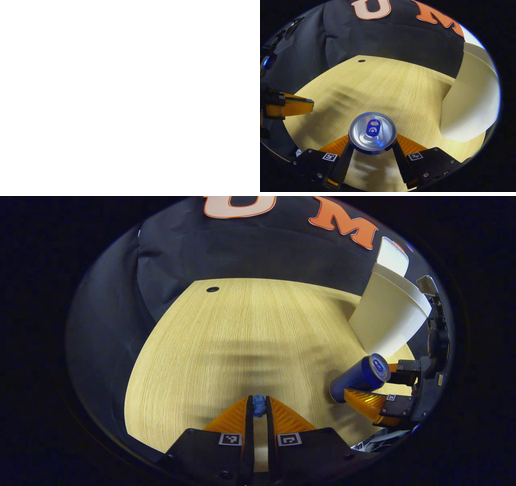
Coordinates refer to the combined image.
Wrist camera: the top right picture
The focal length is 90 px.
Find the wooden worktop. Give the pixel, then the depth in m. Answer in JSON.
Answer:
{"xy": [392, 85], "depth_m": 0.312}

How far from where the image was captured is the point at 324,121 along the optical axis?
0.593ft

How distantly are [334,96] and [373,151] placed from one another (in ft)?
0.831

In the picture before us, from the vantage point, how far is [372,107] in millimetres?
231

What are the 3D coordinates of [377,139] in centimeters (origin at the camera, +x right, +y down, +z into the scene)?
(-1.0, 6.3, 9.4)

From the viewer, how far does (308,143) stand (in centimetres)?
11.8

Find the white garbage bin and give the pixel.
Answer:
(469,106)

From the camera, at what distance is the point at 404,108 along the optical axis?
0.792ft

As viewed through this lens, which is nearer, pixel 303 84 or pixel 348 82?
pixel 348 82

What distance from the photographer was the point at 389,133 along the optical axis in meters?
0.103

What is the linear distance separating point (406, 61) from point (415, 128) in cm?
43.6

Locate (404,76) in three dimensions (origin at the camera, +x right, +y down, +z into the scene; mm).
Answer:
(75, -94, 362)

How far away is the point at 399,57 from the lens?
46.6cm

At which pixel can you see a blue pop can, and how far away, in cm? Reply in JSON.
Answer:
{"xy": [372, 132], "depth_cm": 9.8}

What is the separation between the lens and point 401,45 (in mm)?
381

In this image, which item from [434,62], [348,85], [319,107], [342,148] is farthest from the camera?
[434,62]

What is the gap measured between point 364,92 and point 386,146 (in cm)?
22.1

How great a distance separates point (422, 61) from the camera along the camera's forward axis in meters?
0.435

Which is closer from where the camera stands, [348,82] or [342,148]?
[342,148]

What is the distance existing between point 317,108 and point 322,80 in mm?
195
